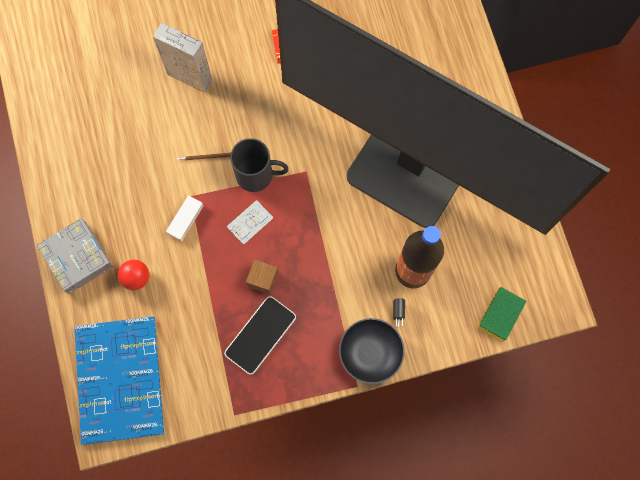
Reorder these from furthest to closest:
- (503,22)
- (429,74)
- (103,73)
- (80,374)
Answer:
(503,22)
(103,73)
(80,374)
(429,74)

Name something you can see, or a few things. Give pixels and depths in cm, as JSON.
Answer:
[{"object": "phone", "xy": [260, 335], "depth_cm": 176.1}]

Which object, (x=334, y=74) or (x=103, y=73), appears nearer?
(x=334, y=74)

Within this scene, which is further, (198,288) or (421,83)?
(198,288)

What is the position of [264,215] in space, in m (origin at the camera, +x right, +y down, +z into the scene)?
(-0.118, -0.052, 1.832)

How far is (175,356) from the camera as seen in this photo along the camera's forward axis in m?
1.759

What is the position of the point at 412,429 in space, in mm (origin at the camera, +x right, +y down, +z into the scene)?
(269, 552, 2510)

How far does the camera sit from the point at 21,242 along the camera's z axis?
264.3 centimetres

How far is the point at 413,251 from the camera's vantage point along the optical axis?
1595mm

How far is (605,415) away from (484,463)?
386mm

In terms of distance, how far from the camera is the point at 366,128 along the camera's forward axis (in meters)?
1.742

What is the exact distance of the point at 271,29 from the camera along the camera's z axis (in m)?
1.942

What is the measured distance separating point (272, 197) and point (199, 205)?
0.511 feet

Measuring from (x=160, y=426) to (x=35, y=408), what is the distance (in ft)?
3.166

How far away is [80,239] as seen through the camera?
1.779 meters

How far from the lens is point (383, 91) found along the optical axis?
153.9 centimetres

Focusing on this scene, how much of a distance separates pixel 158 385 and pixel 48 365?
37.45 inches

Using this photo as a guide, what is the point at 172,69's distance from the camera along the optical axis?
1.862m
